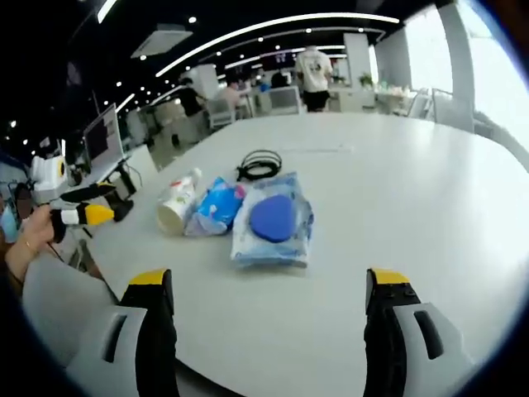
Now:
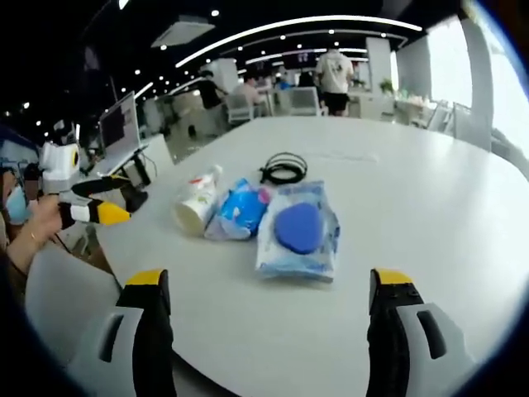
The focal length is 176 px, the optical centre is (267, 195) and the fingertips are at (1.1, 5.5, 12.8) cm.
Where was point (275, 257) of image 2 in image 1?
[251, 247]
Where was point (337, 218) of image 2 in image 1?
[311, 206]
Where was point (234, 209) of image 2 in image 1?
[211, 206]
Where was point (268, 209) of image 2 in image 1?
[243, 203]
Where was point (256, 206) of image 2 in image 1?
[233, 202]
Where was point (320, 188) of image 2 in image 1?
[293, 179]
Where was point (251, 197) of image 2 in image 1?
[228, 194]
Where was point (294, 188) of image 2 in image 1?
[268, 181]
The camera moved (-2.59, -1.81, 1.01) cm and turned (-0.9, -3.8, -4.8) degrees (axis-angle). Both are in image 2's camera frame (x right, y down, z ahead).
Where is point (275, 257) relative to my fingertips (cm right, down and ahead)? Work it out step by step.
Match in image 1: (251, 247)
Lens distortion: too large to triangulate
Estimated depth ≈ 23.9 cm
Right of the camera ≈ 1.1 cm
Down from the camera ≈ 8.8 cm
Offset = (right, down, depth) - fingertips = (1.1, 8.8, 23.9) - (1.1, 5.5, 12.8) = (0.0, 3.3, 11.1) cm
Would the fingertips close on that exact spot? no
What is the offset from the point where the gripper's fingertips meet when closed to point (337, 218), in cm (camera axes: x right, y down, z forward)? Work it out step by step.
Match in image 1: (311, 206)
Lens distortion: too large to triangulate
Estimated depth ≈ 29.1 cm
Right of the camera ≈ 12.3 cm
Down from the camera ≈ 4.1 cm
Offset = (right, down, depth) - fingertips = (12.3, 4.1, 29.1) - (1.1, 5.5, 12.8) = (11.2, -1.4, 16.3) cm
Would the fingertips close on that exact spot? no
